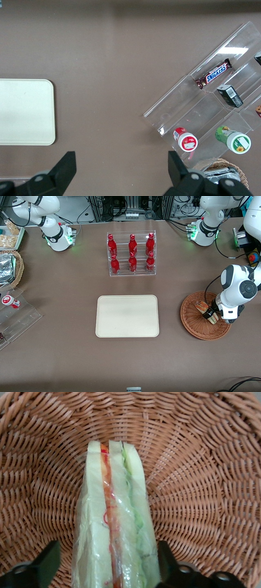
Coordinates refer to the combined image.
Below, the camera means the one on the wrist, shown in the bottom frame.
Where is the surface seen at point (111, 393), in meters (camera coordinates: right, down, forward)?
(-0.017, -0.087, 0.167)

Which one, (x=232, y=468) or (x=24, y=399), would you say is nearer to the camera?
(x=24, y=399)

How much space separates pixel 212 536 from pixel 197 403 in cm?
14.8

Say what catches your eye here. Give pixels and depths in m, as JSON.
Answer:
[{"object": "sandwich", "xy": [114, 532], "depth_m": 0.126}]

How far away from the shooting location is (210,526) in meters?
0.219

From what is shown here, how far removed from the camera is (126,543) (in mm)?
123

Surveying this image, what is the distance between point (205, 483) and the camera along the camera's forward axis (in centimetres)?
20.7

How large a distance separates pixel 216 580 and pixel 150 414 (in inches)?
5.92

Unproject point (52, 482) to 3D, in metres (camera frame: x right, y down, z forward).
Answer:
(-0.085, -0.009, 0.200)

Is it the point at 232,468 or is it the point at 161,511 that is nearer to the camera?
the point at 232,468

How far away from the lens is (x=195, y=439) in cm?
19.3

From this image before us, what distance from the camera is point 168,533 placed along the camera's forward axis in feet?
0.717

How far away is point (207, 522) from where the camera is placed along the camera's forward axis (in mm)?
217

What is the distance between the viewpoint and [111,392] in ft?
0.543

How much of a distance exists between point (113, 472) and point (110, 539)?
58 millimetres

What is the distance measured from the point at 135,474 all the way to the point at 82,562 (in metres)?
0.083

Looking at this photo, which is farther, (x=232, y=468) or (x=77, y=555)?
(x=232, y=468)

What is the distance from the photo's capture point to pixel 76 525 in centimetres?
17.3
